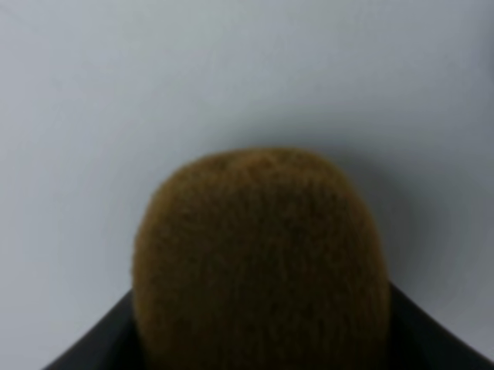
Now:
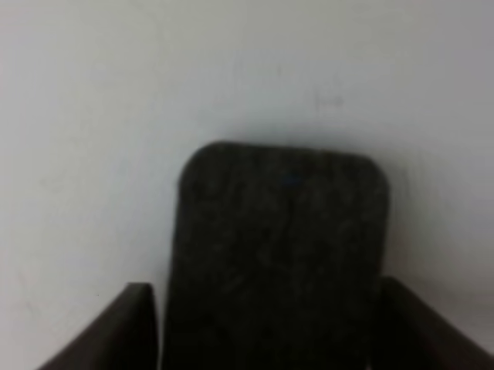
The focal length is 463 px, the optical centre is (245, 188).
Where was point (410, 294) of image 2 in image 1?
on the gripper
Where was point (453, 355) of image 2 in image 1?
on the gripper
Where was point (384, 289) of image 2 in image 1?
on the gripper
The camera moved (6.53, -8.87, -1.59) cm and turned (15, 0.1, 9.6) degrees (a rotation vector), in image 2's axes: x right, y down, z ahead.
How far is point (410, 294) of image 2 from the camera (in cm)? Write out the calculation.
In image 1: it moves with the camera, so can't triangulate
Depth by eye: about 10.5 cm
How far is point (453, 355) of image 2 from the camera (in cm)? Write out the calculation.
In image 1: it moves with the camera, so can't triangulate
Depth by eye: about 8.1 cm
